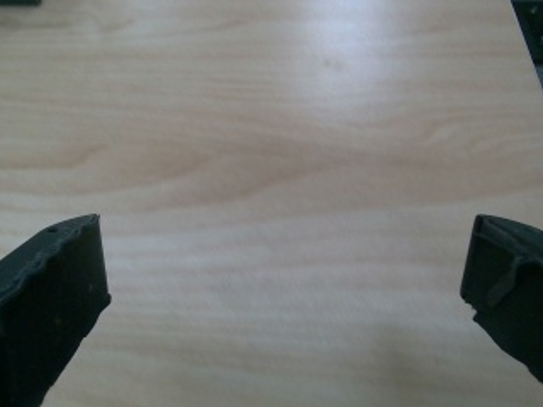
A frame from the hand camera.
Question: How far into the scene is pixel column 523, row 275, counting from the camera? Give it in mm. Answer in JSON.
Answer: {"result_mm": 72}

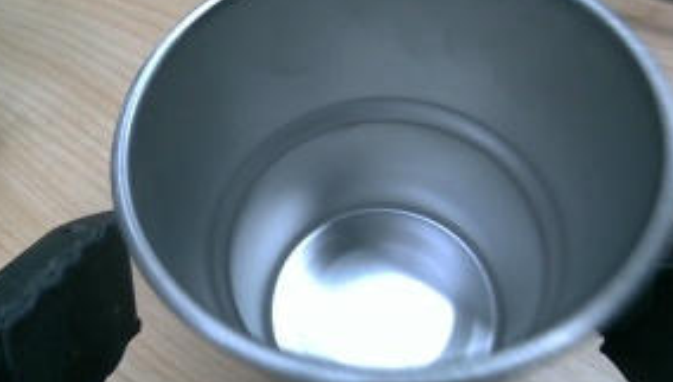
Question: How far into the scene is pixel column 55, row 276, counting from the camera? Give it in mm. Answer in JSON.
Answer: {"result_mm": 66}

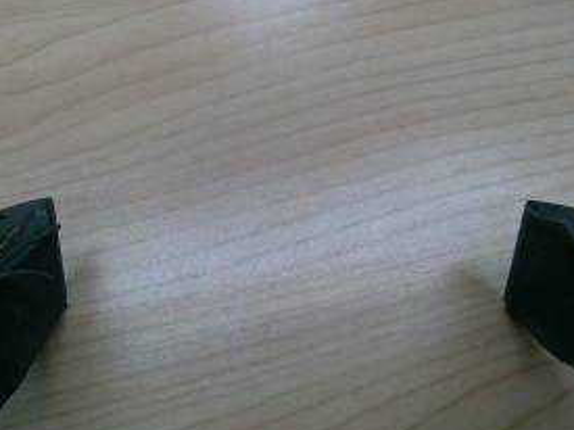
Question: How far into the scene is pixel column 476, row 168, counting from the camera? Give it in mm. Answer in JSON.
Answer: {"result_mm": 114}

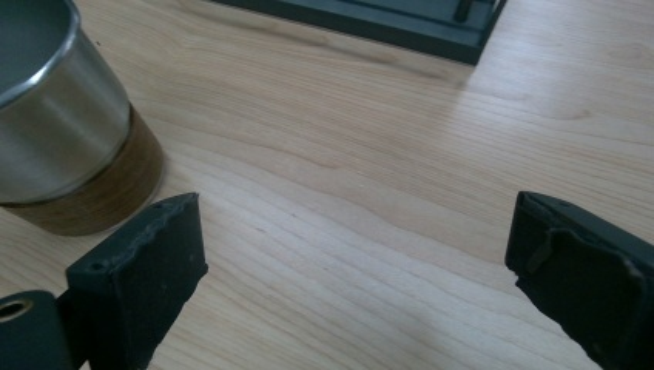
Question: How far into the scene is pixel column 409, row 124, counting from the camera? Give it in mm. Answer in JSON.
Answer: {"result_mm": 193}

